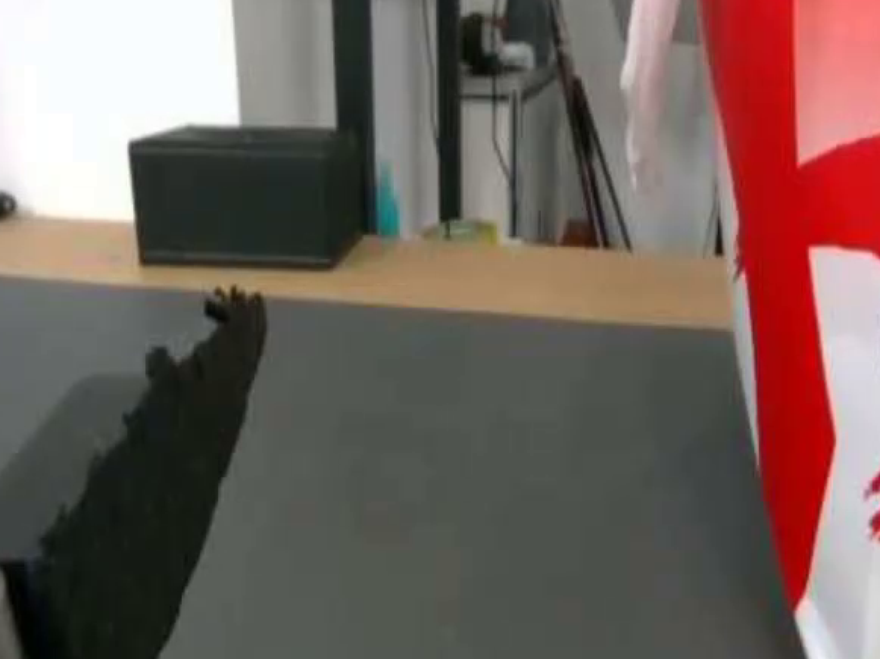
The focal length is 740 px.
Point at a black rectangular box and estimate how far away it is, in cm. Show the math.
Pixel: (229, 196)
Endpoints: (134, 194), (361, 198)
Span in the image = sqrt((361 - 134)**2 + (198 - 194)**2) = 227 px
Actual span ~ 22.8 cm
Depth = focal length * actual span / span in the image = 740 * 22.8 / 227 = 74.3 cm
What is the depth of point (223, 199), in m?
0.729
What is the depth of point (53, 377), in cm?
52.2
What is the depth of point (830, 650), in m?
0.255
